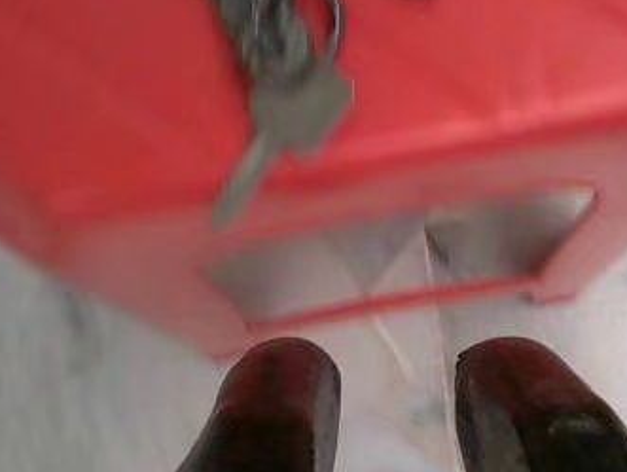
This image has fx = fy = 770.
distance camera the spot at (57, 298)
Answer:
Around 67.2 centimetres.
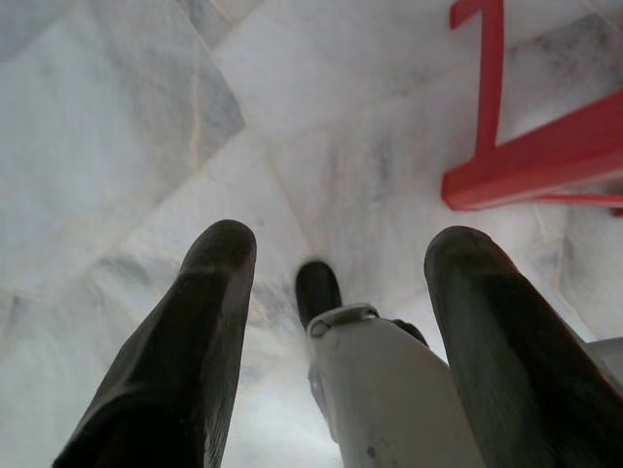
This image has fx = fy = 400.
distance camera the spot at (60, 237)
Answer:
Around 64.5 centimetres.
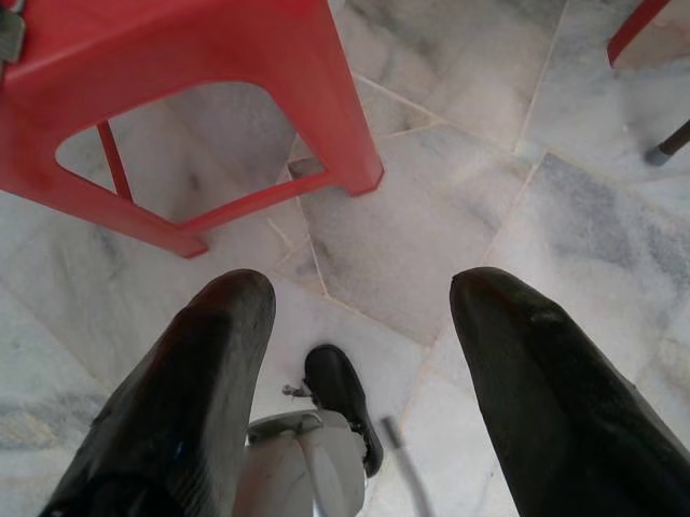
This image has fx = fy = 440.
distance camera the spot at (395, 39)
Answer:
Around 66.3 centimetres.
